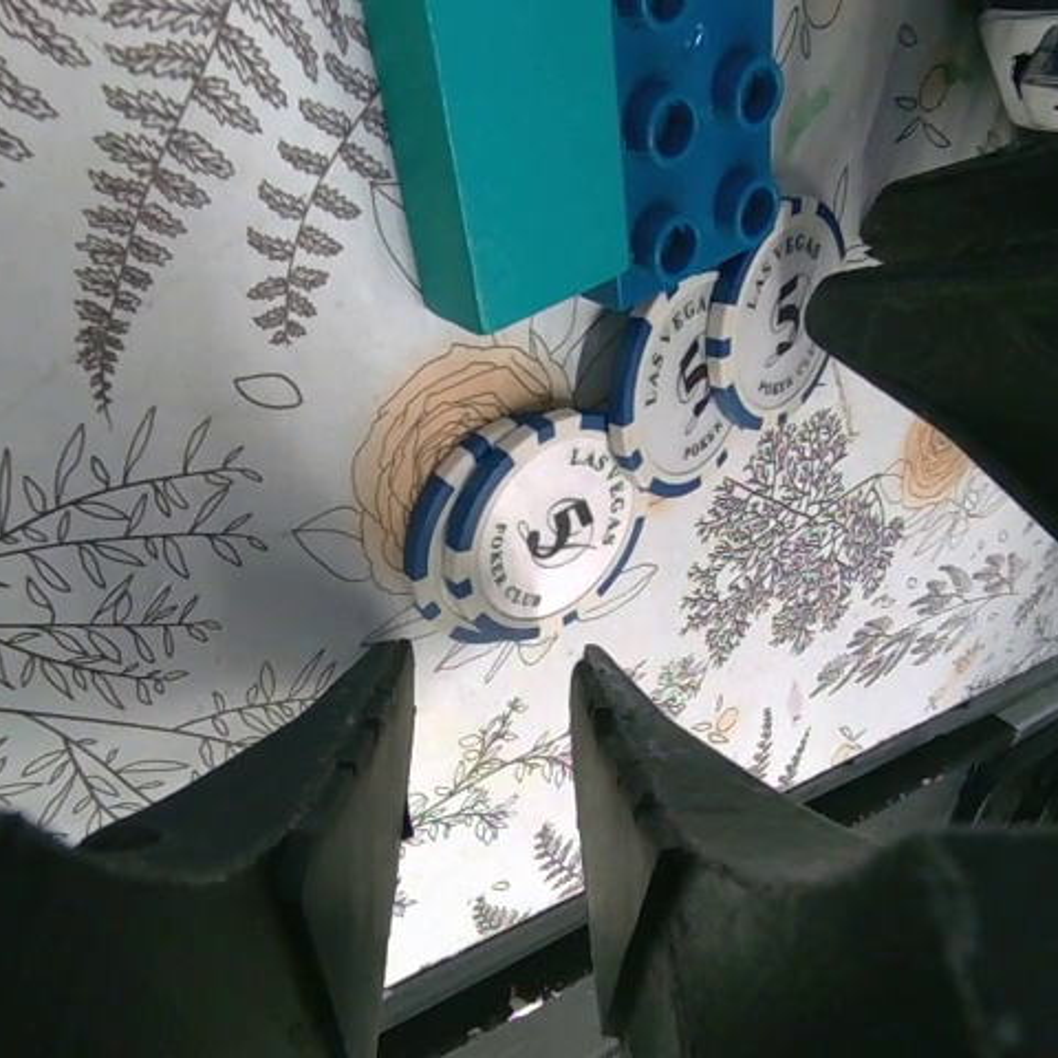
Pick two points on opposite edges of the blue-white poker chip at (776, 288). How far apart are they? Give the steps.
True span ≈ 3.8 cm
Edge pixels: (752, 429), (792, 198)
Span in the image = √((792 − 752)² + (429 − 198)²) = 234 px
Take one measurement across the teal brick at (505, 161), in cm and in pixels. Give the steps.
True span ≈ 2.8 cm
Edge pixels: (397, 169), (621, 154)
Span in the image = √((621 − 397)² + (169 − 154)²) = 225 px
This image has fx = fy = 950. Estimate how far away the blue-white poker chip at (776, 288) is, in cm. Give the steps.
Depth = focal length × true span ÷ span in the image = 950 × 3.8 ÷ 234 = 15.4 cm
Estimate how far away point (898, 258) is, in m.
0.171
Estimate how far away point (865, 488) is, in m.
0.219
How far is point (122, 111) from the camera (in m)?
0.095
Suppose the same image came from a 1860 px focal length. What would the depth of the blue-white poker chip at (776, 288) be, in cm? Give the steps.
Depth = focal length × true span ÷ span in the image = 1860 × 3.8 ÷ 234 = 30.2 cm
